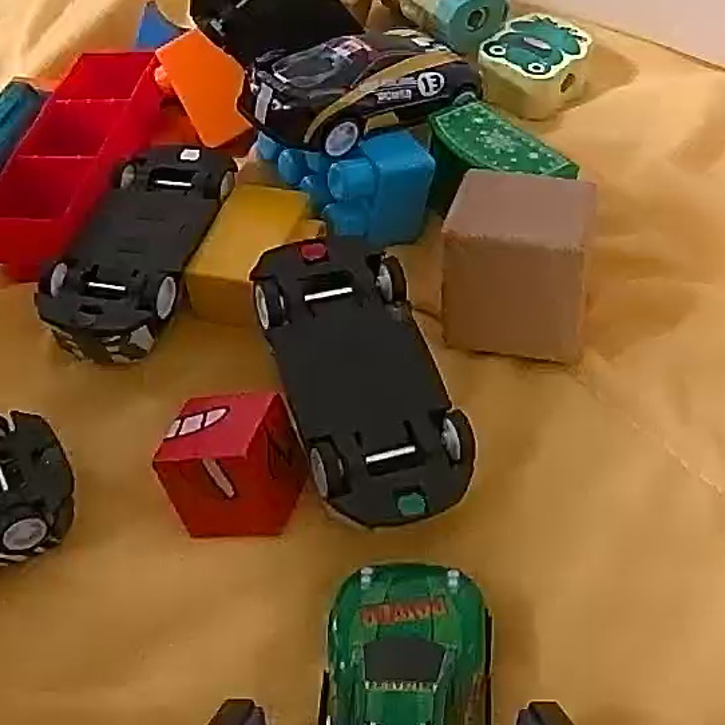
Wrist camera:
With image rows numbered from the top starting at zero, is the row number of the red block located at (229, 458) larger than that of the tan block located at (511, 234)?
yes
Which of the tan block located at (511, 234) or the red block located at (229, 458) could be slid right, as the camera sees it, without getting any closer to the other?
the tan block
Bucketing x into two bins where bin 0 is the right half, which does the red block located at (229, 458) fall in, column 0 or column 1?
column 1
